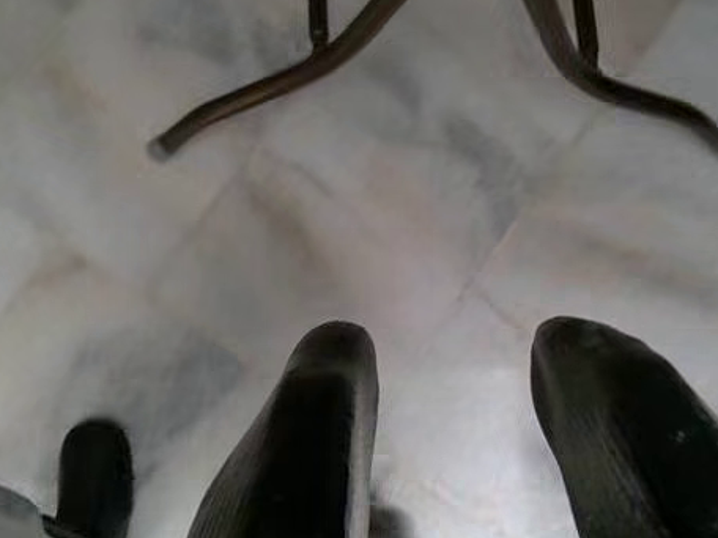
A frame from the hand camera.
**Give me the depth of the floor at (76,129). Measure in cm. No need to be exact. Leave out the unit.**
73

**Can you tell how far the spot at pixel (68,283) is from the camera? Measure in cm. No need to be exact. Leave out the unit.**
68

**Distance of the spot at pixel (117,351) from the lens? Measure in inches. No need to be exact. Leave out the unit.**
26

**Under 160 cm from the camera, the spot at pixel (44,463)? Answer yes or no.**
yes

